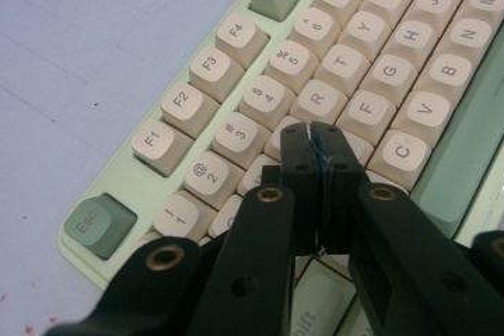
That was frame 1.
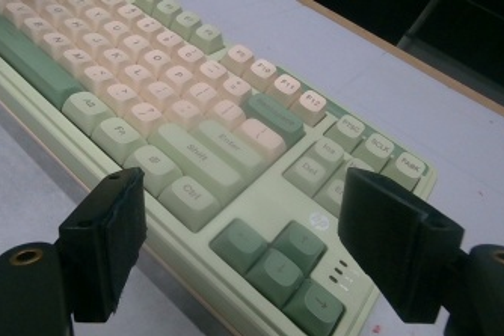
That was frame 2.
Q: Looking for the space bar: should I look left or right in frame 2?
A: Left.
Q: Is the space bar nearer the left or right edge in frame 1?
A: Right.
